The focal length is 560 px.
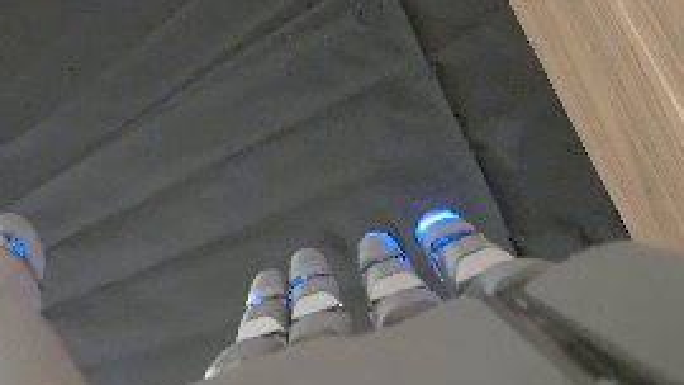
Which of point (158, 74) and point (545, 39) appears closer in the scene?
point (545, 39)

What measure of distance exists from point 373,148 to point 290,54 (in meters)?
0.14

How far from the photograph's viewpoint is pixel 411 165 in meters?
0.67

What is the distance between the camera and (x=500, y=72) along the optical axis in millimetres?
651

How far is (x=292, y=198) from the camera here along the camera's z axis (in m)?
0.70

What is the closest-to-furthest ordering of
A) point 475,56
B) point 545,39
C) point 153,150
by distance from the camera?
1. point 545,39
2. point 475,56
3. point 153,150

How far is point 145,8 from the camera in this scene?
0.71 m

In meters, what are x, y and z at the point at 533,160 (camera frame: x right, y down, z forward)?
(0.177, -0.029, 0.652)

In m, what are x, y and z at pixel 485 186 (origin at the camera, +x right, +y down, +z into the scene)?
(0.136, -0.006, 0.658)

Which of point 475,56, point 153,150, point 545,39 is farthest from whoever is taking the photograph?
point 153,150

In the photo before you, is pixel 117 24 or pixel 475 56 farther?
pixel 117 24

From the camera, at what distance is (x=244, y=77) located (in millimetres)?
695

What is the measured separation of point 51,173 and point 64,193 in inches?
1.43

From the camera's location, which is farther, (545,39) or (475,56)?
(475,56)

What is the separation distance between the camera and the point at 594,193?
0.65m

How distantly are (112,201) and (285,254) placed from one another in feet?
0.82

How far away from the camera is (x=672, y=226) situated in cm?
48.7

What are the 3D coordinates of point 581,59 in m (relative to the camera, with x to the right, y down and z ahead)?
(0.163, -0.089, 0.486)

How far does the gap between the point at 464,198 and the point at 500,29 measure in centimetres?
16.2

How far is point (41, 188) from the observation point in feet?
2.45

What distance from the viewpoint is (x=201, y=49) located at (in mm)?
702

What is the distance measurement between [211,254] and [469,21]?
38.0 cm

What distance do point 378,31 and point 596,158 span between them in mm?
239
